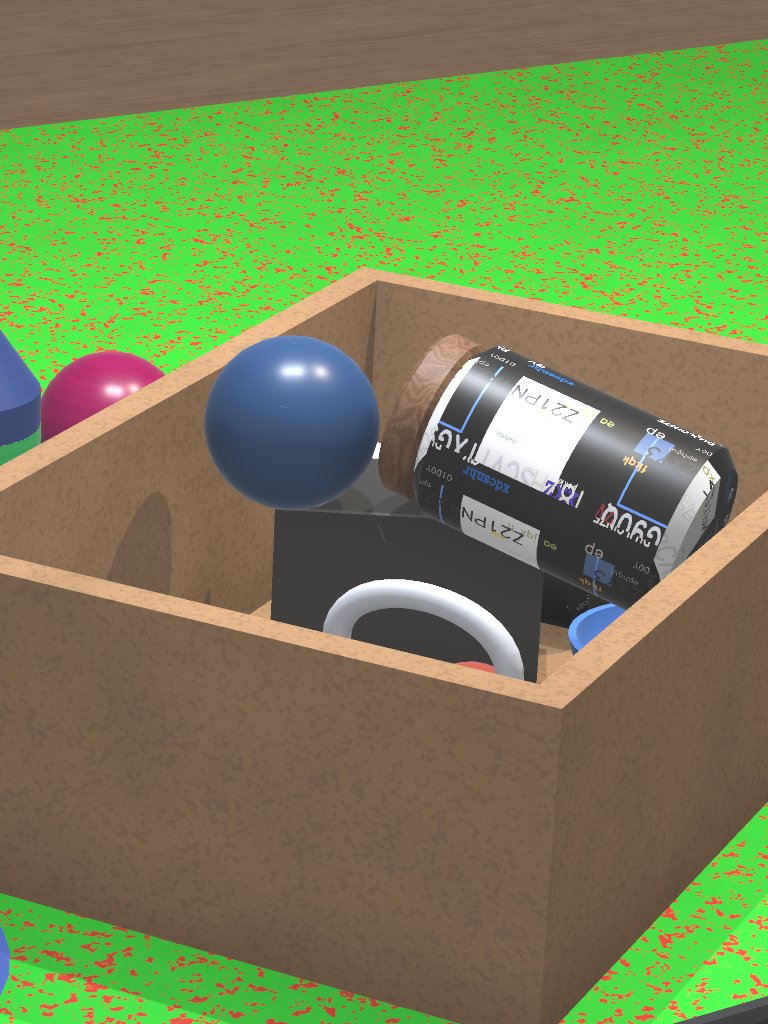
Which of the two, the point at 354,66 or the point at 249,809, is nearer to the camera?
the point at 249,809

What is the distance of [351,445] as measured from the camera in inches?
52.51

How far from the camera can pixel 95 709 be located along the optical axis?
3.922 feet

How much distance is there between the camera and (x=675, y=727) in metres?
1.22

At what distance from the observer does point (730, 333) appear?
1.86 m

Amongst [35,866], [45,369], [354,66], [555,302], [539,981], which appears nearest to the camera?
[539,981]

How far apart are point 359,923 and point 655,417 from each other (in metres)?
0.25

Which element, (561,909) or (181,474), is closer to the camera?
(561,909)

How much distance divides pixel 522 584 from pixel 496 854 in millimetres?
246

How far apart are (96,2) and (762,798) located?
450.0 centimetres

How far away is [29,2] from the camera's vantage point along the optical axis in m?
5.67

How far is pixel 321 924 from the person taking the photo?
118.1 cm

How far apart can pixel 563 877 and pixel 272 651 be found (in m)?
0.12

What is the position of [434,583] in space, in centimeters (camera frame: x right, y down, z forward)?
(1.9, 2.8, 137.4)

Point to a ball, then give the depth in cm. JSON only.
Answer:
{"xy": [291, 422], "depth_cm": 132.3}

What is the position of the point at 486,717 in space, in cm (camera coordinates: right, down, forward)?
(3.2, 6.5, 112.7)

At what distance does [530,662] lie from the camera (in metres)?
1.39

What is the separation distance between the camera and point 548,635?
146.7 cm
